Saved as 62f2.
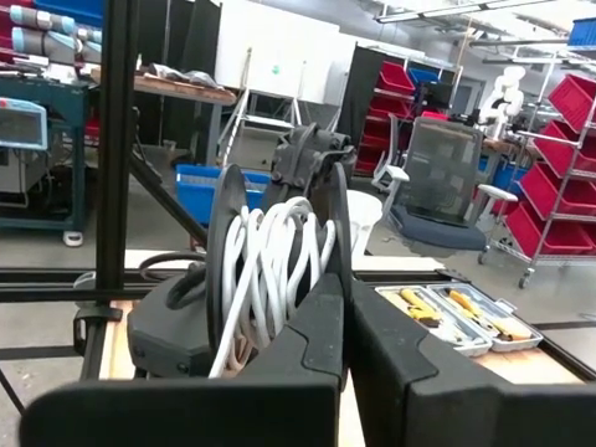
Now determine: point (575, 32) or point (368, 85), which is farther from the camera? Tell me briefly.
My answer is point (368, 85).

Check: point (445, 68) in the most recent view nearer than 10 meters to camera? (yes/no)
Yes.

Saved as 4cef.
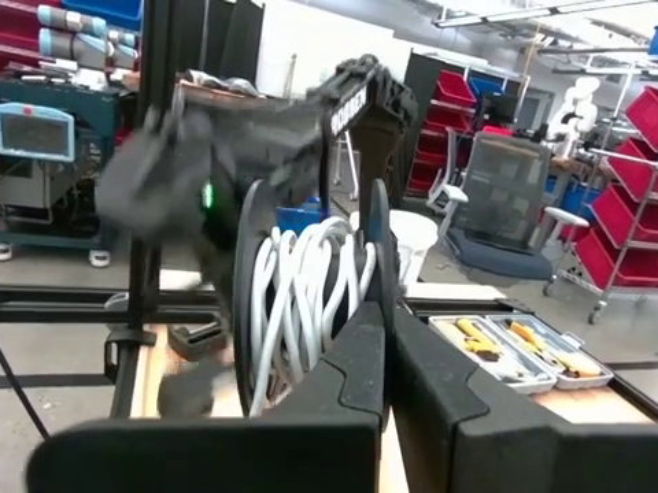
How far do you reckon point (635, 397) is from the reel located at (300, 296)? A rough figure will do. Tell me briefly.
Looks like 0.8 meters.

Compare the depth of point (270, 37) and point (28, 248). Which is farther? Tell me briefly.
Point (270, 37) is the farther one.

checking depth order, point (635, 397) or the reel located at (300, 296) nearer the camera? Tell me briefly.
The reel located at (300, 296) is nearer the lens.

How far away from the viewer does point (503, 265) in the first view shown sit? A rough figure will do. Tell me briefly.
Estimated at 3.4 meters.

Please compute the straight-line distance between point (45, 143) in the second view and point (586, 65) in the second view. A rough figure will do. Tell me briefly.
Around 5.8 meters, point to point.

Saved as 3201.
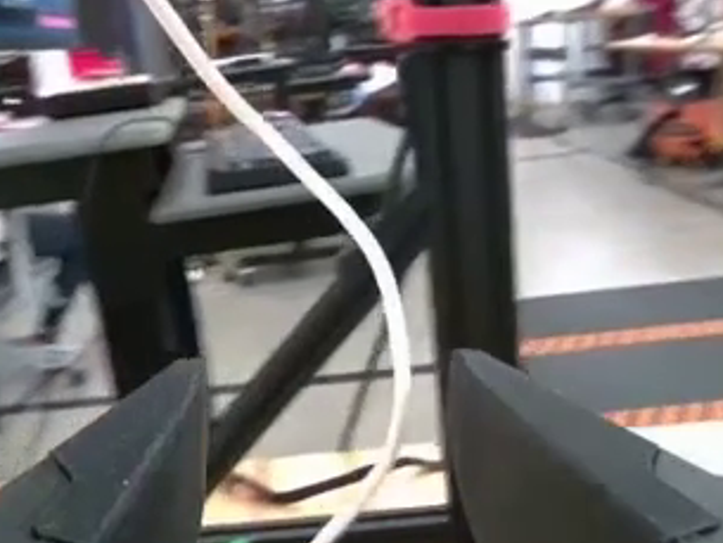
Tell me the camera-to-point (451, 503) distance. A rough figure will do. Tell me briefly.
Roughly 0.4 meters.

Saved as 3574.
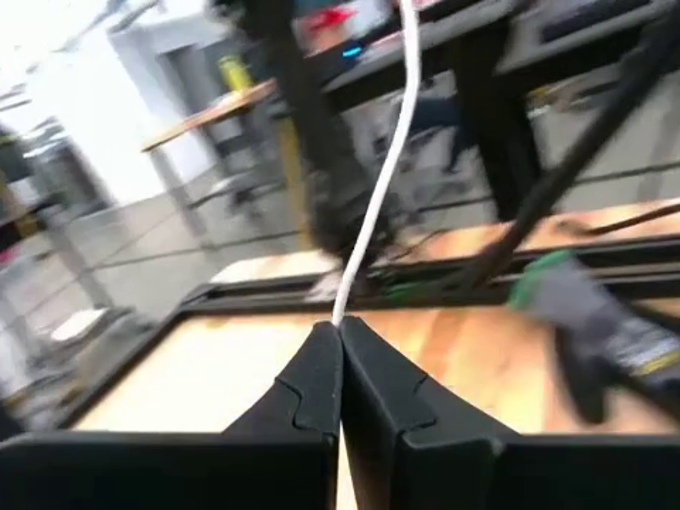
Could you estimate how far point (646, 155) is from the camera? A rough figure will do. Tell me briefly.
Roughly 2.2 meters from the viewpoint.

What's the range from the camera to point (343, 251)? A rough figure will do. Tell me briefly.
The camera is 0.5 meters from point (343, 251).

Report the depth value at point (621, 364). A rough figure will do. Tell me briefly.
I'd say 0.4 meters.

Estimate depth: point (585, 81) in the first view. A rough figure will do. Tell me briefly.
Depth: 2.8 meters.

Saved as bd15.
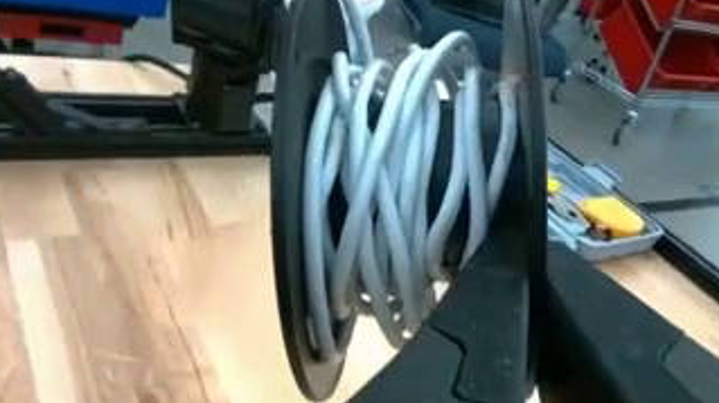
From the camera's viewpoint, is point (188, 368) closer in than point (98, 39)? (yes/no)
Yes.

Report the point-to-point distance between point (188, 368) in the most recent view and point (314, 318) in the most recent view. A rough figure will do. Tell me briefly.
Roughly 0.3 meters.

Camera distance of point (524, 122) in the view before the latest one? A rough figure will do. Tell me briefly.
Its depth is about 0.9 meters.

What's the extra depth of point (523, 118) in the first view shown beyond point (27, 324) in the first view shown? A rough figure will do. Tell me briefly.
Roughly 1.8 meters.

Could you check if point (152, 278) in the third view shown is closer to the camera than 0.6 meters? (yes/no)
No.

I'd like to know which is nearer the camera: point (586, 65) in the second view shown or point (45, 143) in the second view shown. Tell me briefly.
It's point (45, 143) in the second view shown.

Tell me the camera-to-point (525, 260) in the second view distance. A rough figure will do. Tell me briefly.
It's about 2.2 meters away.

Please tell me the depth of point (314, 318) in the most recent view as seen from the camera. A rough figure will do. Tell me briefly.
It's roughly 0.1 meters from the lens.

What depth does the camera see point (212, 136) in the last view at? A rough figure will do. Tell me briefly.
Roughly 0.6 meters.

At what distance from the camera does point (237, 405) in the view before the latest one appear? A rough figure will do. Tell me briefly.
0.5 meters from the camera.

